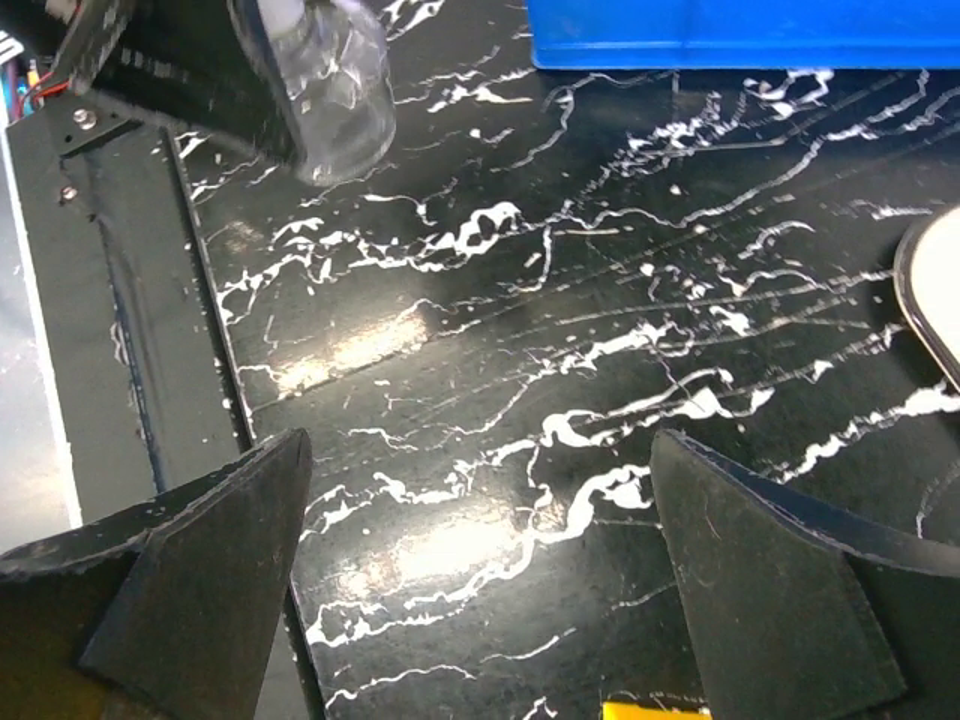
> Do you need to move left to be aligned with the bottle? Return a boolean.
True
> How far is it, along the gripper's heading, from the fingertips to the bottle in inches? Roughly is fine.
It's 7 inches.
